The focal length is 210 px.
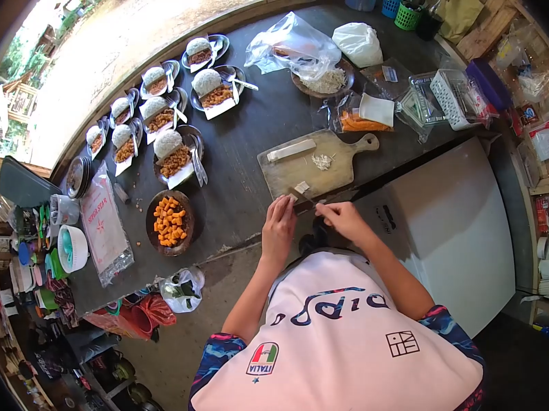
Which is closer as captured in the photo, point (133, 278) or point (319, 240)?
point (133, 278)

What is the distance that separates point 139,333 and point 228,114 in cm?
189.0

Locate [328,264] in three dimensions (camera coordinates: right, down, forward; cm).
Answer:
(11.6, 12.8, 43.1)

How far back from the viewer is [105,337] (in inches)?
61.00

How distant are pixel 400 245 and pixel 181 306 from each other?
1311 mm

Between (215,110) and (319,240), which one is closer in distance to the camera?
(215,110)

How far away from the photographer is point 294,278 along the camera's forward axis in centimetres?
42.7

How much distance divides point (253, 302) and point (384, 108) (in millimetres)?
628

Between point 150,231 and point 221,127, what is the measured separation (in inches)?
15.08

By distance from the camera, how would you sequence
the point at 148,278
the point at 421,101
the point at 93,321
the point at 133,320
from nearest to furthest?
the point at 421,101, the point at 148,278, the point at 93,321, the point at 133,320

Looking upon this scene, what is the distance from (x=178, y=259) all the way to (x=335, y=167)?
512mm

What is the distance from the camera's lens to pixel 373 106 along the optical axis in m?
0.505

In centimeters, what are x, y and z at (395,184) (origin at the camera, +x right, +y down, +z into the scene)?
(37.4, -6.8, 57.7)

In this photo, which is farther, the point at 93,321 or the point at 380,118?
the point at 93,321

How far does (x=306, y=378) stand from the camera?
0.566ft

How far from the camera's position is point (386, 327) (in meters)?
0.210

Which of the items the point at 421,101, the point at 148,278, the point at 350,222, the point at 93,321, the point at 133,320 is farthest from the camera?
the point at 133,320

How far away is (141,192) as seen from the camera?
0.613m

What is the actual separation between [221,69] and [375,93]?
497 millimetres

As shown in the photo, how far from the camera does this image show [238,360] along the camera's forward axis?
254 millimetres

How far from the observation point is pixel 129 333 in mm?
1254

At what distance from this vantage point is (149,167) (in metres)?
0.617

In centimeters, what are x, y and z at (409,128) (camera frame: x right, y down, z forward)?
(39.3, -23.2, 49.9)
